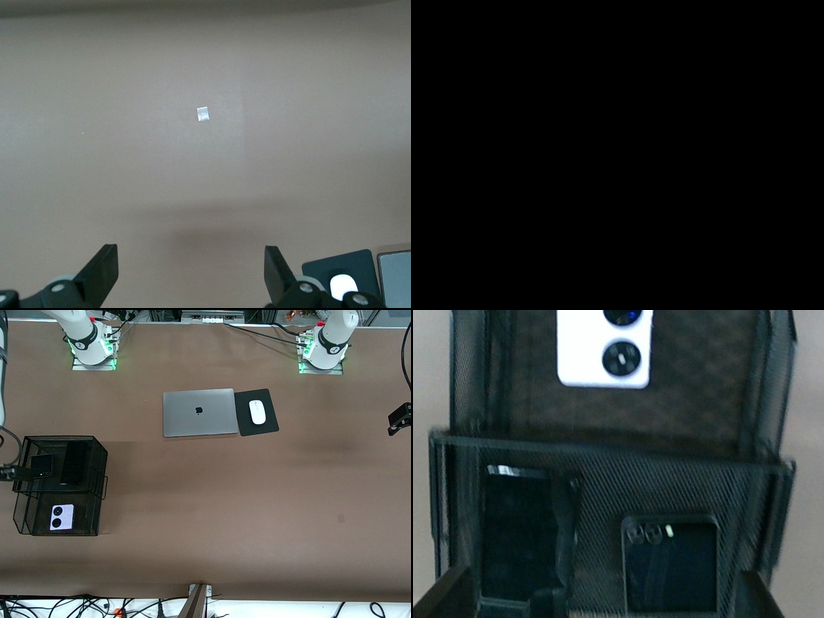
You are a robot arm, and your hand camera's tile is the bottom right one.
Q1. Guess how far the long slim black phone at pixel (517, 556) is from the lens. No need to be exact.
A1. Roughly 43 centimetres.

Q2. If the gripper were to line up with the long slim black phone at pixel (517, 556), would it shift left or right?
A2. Left.

